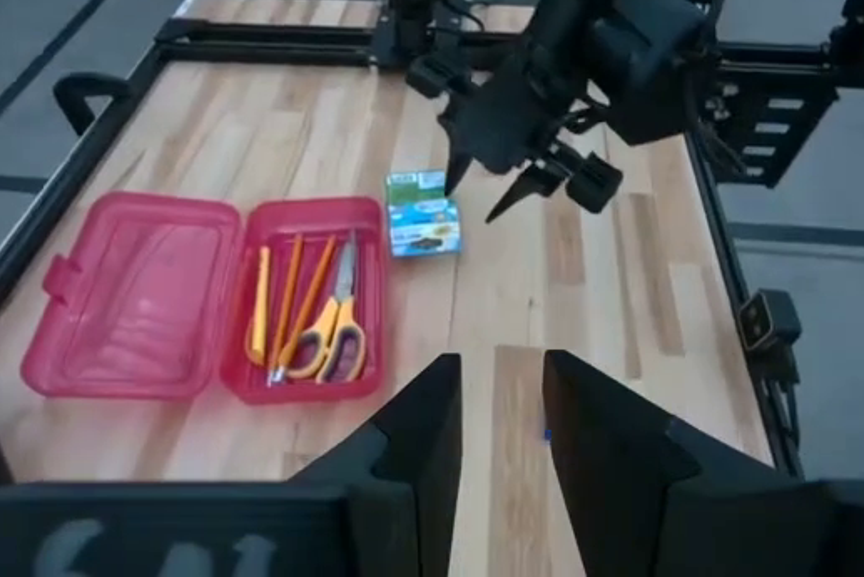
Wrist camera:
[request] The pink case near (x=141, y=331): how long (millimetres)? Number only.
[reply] 287
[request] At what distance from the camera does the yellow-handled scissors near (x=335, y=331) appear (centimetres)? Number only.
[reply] 50.4
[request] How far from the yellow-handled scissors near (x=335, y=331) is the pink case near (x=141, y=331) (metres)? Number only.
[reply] 0.170
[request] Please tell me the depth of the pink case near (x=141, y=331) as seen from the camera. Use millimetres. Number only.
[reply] 478
